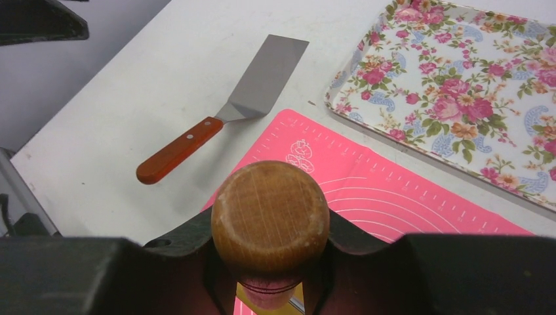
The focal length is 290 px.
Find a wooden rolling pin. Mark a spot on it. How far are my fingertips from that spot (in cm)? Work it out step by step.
Where the fingertips would meet: pixel (270, 192), depth: about 14.9 cm
Wooden rolling pin: pixel (271, 216), depth: about 7.7 cm
Forward = object depth - fingertip depth = 7.7 - 14.9 = -7.2 cm
Right of the fingertips: about 0.2 cm
Down from the fingertips: about -0.2 cm
Straight-line distance = sqrt(forward^2 + right^2 + down^2) = sqrt((-7.2)^2 + 0.2^2 + (-0.2)^2) = 7.2 cm
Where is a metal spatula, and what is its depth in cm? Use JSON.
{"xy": [261, 84], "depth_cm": 41.1}
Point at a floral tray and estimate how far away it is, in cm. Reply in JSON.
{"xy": [444, 82], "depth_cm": 33.6}
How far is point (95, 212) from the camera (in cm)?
39.1
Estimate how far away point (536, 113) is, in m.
0.296
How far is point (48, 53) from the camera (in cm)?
49.0
